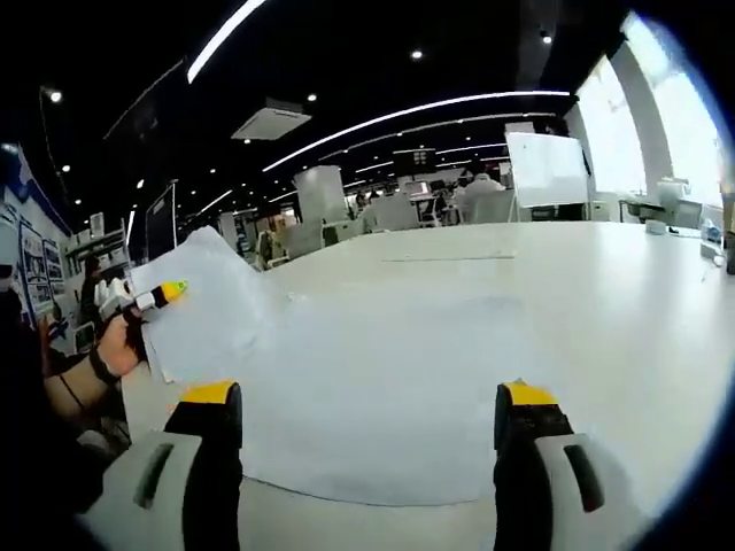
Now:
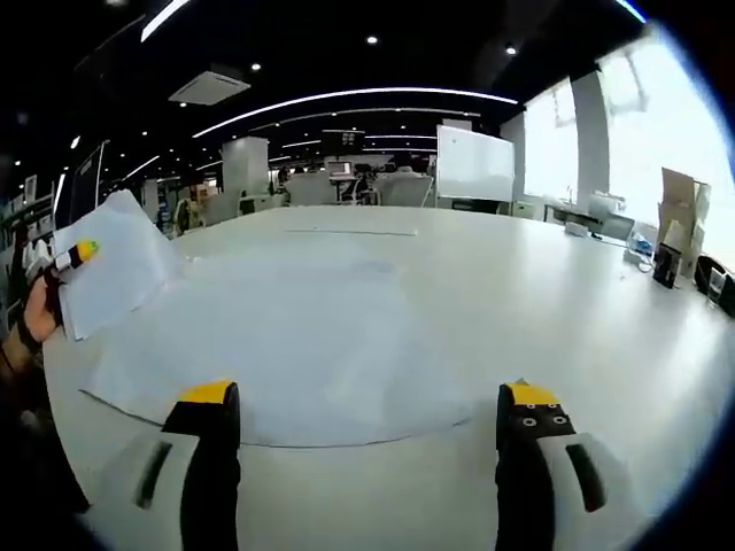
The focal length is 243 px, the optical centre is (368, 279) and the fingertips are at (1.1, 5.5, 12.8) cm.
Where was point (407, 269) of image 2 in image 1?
[505, 293]
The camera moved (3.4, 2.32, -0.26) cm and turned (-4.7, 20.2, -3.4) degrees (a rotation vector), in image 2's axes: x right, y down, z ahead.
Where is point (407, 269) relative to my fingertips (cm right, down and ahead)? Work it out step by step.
Match in image 1: (505, 293)
Lens distortion: too large to triangulate
Estimated depth ≈ 30.7 cm
Right of the camera = (x - centre x) · depth / focal length = (407 - 368) · 30.7 / 243 = 4.9 cm
Down from the camera = (y - centre y) · depth / focal length = (269 - 279) · 30.7 / 243 = -1.3 cm
Offset = (right, down, depth) - fingertips = (4.9, -1.3, 30.7) - (1.1, 5.5, 12.8) = (3.8, -6.8, 17.9) cm
Between the fingers? no
